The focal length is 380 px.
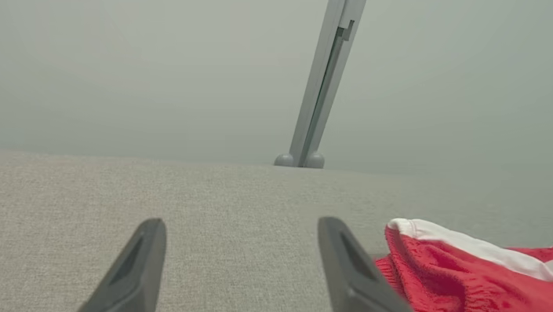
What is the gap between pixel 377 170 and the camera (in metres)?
0.890

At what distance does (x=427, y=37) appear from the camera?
2.504 ft

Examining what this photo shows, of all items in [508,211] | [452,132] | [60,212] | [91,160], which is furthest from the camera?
[452,132]

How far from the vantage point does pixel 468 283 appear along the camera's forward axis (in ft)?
0.817

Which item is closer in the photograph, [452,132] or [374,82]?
[374,82]

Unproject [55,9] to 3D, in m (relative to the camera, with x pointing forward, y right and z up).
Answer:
(0.565, -0.324, 0.215)

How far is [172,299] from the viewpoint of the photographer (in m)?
0.248

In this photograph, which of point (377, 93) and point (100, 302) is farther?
point (377, 93)

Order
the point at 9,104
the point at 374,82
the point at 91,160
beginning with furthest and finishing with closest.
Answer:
1. the point at 374,82
2. the point at 9,104
3. the point at 91,160

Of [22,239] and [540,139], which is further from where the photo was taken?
[540,139]

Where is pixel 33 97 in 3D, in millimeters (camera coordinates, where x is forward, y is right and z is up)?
(609, -394, 95)

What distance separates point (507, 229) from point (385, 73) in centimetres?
41.6

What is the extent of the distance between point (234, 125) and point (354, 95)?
24.3cm

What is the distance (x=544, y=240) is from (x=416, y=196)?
0.146 metres

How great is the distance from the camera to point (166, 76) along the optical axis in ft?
2.153

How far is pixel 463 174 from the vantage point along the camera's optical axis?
0.941 metres

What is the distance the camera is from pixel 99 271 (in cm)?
25.7

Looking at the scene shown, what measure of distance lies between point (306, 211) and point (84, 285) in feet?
0.704

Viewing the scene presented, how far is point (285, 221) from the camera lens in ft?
1.178

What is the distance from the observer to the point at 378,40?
2.436ft

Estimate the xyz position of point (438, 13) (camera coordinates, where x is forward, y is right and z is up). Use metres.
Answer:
(0.747, 0.293, 0.255)

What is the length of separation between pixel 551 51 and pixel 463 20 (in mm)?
241

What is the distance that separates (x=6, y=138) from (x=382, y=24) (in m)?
0.682
